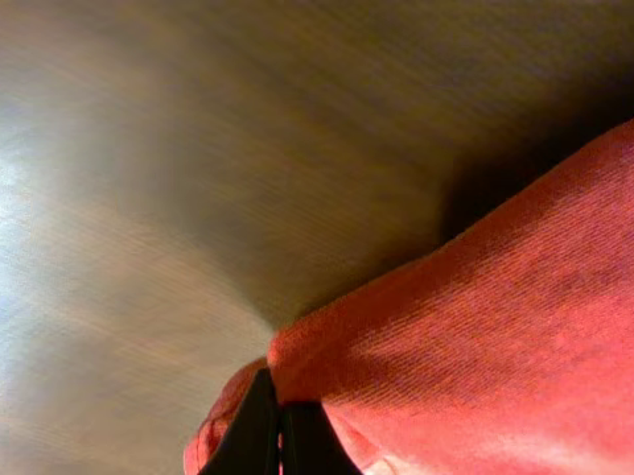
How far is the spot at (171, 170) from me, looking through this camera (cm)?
12.8 cm from the camera.

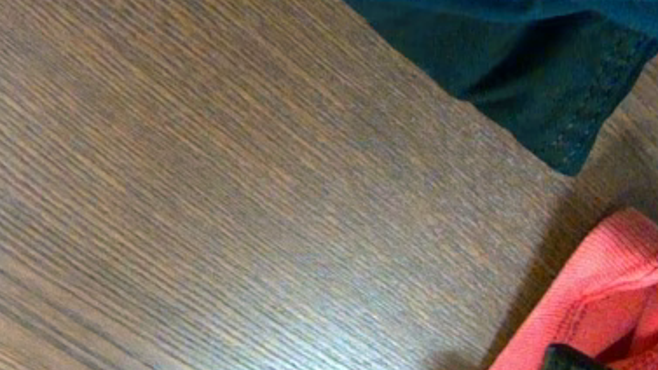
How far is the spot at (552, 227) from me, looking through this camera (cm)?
19.5 cm from the camera.

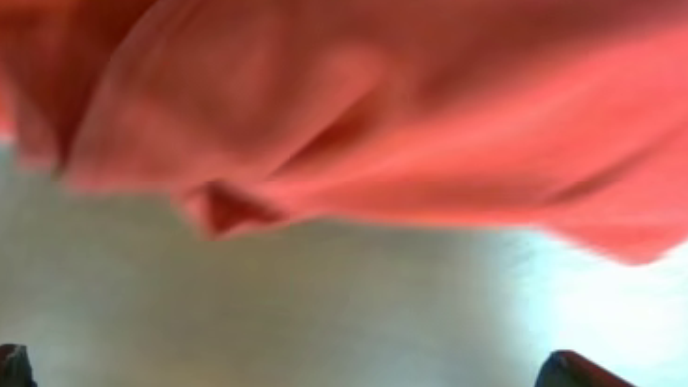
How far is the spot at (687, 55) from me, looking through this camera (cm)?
19.3 cm from the camera.

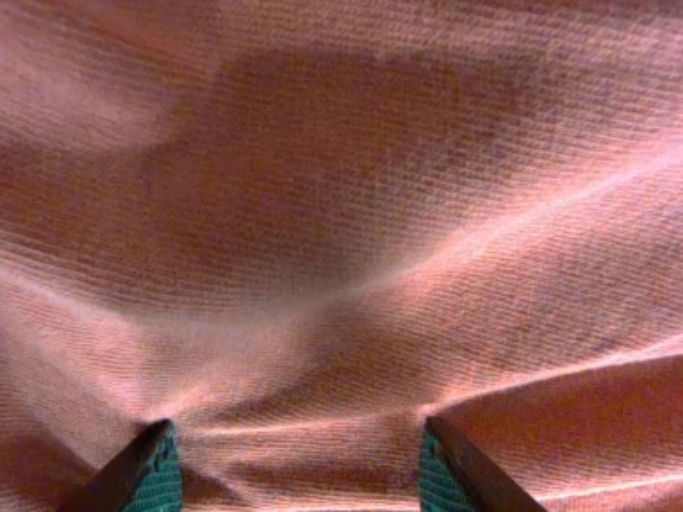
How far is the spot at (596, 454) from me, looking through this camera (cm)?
10.5 cm from the camera.

